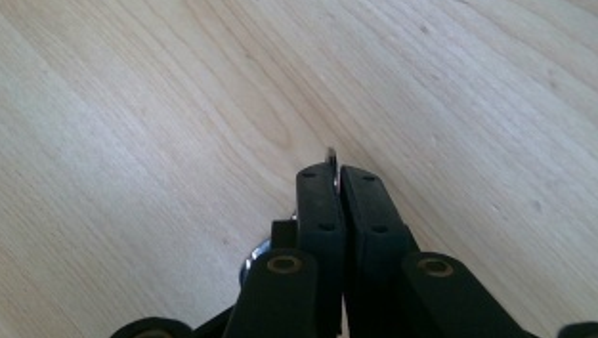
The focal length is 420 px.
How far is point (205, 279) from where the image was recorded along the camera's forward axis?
14.8 centimetres

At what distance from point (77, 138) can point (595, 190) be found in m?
0.18

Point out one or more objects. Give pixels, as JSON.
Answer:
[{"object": "thin metal key ring", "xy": [331, 157]}]

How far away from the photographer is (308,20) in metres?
0.15

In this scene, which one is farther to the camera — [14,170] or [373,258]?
[14,170]

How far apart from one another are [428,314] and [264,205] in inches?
3.64

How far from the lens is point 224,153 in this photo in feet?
0.49

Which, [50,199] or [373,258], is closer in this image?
[373,258]

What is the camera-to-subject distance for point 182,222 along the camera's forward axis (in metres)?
0.15

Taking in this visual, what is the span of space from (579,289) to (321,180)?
0.10m

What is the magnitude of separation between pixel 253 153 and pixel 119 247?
6.0 cm

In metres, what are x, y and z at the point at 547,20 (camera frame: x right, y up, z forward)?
(0.084, 0.050, 0.141)

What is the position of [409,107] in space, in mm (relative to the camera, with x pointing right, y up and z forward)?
(38, 21, 144)

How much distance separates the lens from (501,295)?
14.0cm

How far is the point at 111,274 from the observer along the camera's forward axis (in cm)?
15.0

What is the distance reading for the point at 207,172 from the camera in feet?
0.49

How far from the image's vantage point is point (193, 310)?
0.484 feet
